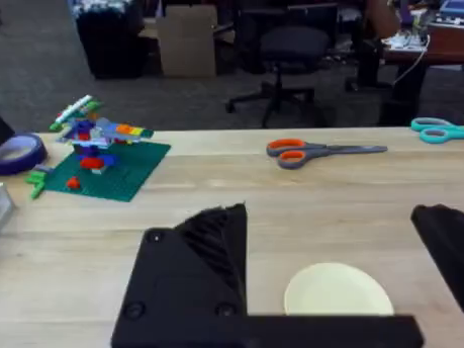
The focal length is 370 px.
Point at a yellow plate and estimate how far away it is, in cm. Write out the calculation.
Pixel: (332, 288)
Edge pixels: (286, 288), (383, 289)
Size in pixels = √((383 - 286)² + (289 - 288)²) = 97 px
Actual size ≈ 10.7 cm
Depth = focal length × actual size / size in pixels = 370 × 10.7 / 97 = 40.8 cm
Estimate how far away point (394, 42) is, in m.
1.409
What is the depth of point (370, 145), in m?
0.659
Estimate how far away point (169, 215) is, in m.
0.523
